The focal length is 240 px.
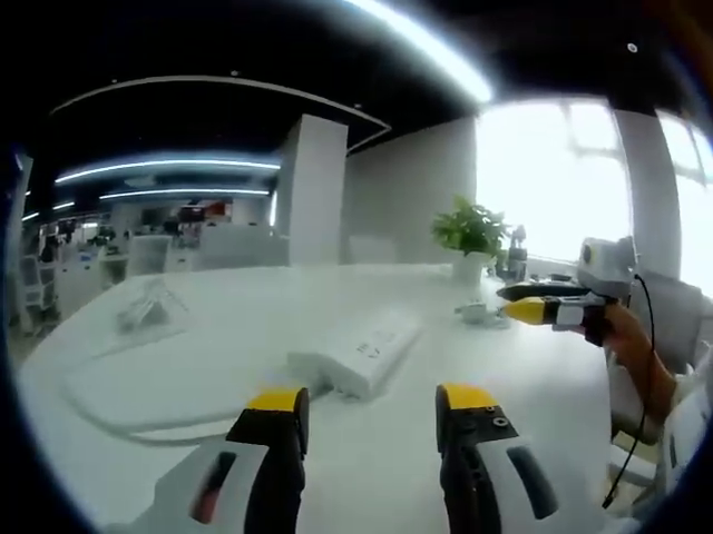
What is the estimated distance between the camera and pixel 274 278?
1.934 ft

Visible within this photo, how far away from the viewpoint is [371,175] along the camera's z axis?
10.933 ft

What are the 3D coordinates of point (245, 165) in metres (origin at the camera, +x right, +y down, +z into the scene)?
(-2.179, -2.018, 3.501)

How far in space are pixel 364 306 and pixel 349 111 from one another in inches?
119.74

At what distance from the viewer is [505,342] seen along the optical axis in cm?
29.7

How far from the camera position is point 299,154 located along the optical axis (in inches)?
99.45

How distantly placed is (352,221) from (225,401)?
12.085 feet

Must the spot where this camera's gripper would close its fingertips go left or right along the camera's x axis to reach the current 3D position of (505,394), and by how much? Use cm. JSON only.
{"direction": "right", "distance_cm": 13.9}

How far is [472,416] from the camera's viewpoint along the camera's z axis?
0.070 metres

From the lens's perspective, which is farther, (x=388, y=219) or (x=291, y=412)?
(x=388, y=219)

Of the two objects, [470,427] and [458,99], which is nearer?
[470,427]

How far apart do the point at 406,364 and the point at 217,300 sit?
13.61 inches

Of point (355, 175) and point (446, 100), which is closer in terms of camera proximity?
point (446, 100)

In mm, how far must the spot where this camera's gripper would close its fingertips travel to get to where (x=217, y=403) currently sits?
133

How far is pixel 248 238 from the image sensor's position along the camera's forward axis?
1153 mm

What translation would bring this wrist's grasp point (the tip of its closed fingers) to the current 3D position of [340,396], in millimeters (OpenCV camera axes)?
(-20, 53, 61)

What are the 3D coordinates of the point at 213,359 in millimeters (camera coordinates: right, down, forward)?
(-165, 89, 203)

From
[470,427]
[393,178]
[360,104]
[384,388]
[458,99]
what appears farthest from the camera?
[393,178]

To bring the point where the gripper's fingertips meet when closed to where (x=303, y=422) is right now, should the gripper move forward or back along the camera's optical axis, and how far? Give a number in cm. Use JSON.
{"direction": "back", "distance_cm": 3.9}

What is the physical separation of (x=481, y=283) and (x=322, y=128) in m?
2.856

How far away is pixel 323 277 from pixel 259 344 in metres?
0.402

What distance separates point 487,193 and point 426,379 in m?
2.481

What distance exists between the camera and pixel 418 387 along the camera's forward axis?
8.02 inches

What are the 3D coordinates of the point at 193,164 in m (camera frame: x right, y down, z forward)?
(-2.952, -1.927, 2.863)

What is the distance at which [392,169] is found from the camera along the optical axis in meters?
3.053

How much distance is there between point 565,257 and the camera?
1.583m

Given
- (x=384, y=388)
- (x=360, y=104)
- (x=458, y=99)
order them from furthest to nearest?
(x=360, y=104)
(x=458, y=99)
(x=384, y=388)
